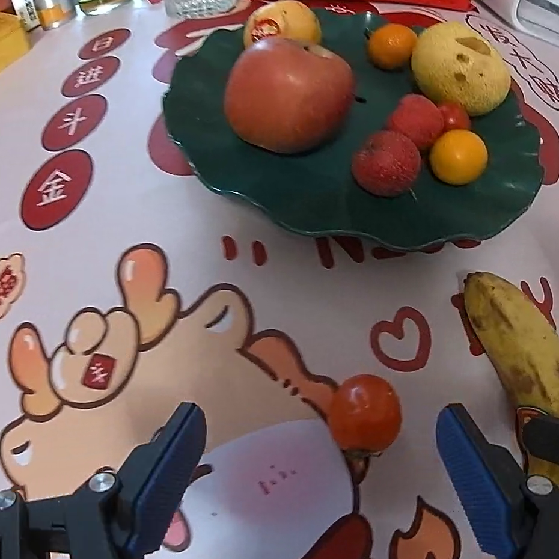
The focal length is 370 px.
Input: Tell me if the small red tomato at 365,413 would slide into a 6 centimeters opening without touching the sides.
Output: Yes.
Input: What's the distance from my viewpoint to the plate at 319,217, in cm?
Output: 15.8 centimeters.
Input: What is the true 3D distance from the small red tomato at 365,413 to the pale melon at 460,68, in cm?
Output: 20.1 centimeters.
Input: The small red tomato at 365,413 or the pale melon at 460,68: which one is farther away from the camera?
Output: The pale melon.
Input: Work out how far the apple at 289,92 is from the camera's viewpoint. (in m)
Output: 0.147 meters.
